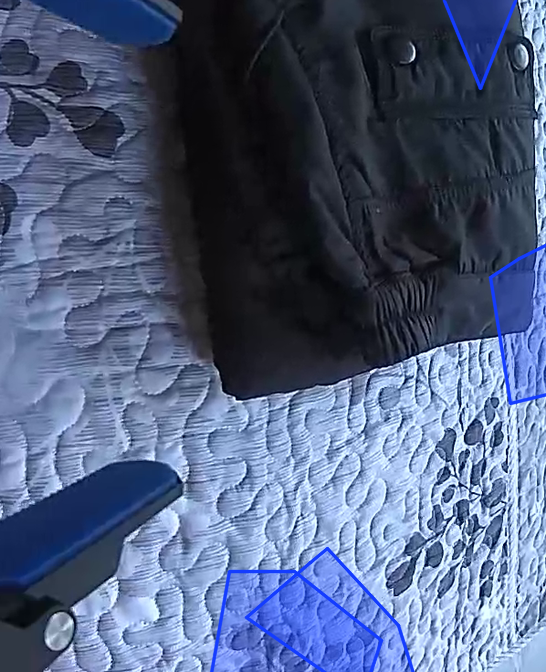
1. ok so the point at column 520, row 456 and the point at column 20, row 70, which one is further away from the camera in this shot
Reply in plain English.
The point at column 520, row 456 is the farther one.
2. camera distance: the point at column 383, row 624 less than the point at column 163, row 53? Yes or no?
No.
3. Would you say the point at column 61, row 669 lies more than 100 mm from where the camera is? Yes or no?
Yes.
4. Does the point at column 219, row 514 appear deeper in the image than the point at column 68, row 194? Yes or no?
Yes.
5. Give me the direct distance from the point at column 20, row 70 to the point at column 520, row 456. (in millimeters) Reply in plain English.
I'd say 452 mm.
